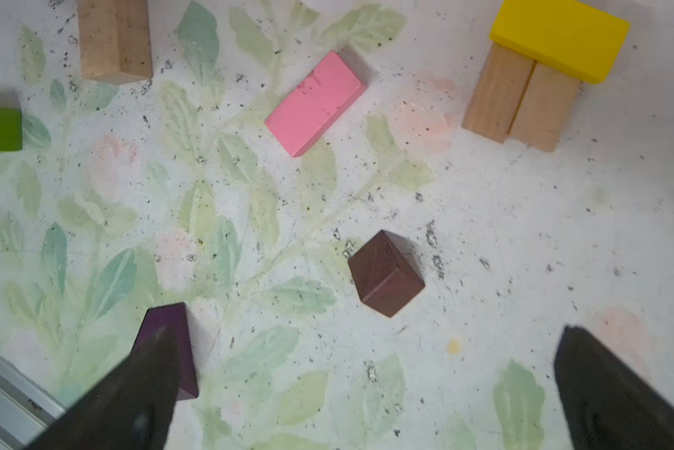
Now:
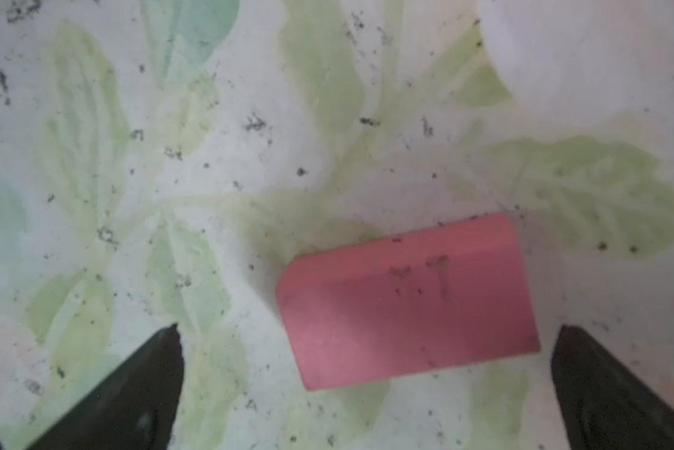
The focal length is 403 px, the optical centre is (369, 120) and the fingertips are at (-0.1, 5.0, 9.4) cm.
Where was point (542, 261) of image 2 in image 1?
[360, 63]
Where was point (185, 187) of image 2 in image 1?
[223, 118]
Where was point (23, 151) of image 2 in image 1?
[159, 143]
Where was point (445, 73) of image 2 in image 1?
[295, 19]
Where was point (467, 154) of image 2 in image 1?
[316, 41]
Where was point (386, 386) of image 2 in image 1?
[333, 155]
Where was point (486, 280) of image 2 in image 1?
[330, 70]
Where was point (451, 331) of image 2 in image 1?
[330, 96]
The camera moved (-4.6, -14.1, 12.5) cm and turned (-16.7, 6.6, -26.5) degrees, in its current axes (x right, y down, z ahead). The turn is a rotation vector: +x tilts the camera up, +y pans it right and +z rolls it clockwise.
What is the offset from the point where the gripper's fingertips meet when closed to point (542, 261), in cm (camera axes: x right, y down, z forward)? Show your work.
Match in image 1: (360, 63)
Lens distortion: small
With the camera's turn undone = (360, 63) rotated by (16.7, -6.6, 26.5) degrees = (369, -71)
Disparity in y = -71 - 261 = -332 px
Pixels from centre = -71 - 120 = -191 px
Depth = (focal length * move down - pixels from centre * move ahead) / disparity = (403 * (-14.1) - (-191) * 12.5) / (-332) = (-5682.3 - (-2387.5)) / (-332) = -3294.8 / (-332) = 9.9 cm
Right of the camera ~ 4.3 cm
Down from the camera ~ 3.2 cm
Offset = (right, down, depth) - fingertips = (4.3, 3.2, 9.9) - (-0.1, 5.0, 9.4) = (4.4, -1.8, 0.5) cm
Would the fingertips close on that exact spot? maybe
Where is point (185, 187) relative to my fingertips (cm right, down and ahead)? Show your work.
Match in image 1: (223, 118)
Lens distortion: small
With the camera's turn undone = (223, 118) rotated by (16.7, -6.6, 26.5) degrees = (204, -89)
Disparity in y = -89 - 187 = -276 px
Pixels from centre = -89 - 120 = -209 px
Depth = (focal length * move down - pixels from centre * move ahead) / disparity = (403 * (-14.1) - (-209) * 12.5) / (-276) = (-5682.3 - (-2612.5)) / (-276) = -3069.8 / (-276) = 11.1 cm
Right of the camera = (x - centre x) * depth / focal length = (185 - 369) * 11.1 / 403 = -5.1 cm
Down from the camera = (y - centre y) * depth / focal length = (187 - 120) * 11.1 / 403 = 1.8 cm
Offset = (right, down, depth) - fingertips = (-5.1, 1.8, 11.1) - (-0.1, 5.0, 9.4) = (-5.0, -3.2, 1.7) cm
Would the fingertips close on that exact spot? no
